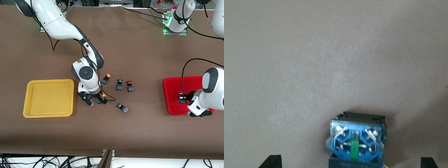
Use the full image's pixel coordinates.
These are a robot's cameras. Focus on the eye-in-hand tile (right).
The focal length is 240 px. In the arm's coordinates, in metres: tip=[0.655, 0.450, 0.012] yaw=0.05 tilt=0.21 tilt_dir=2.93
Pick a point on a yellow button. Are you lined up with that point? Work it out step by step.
Yellow button: pixel (356, 148)
Going straight down, the gripper lands at: (353, 161)
Error right in the image: about 0.007 m
Error up in the image: about 0.016 m
Image right, in the arm's axes = (cos(yaw), sin(yaw)) = (cos(0.05), sin(0.05)) = (0.999, 0.050)
Image up, in the arm's axes = (-sin(yaw), cos(yaw)) = (-0.050, 0.999)
Move = error right * image right + error up * image up = 0.007 * (0.999, 0.050) + 0.016 * (-0.050, 0.999) = (0.006, 0.016) m
New position = tip + move = (0.655, 0.450) + (0.006, 0.016) = (0.661, 0.466) m
Distance to move = sqrt(0.006^2 + 0.016^2) = 0.017 m
Lined up (within 0.02 m)? 0.017 < 0.02, so yes
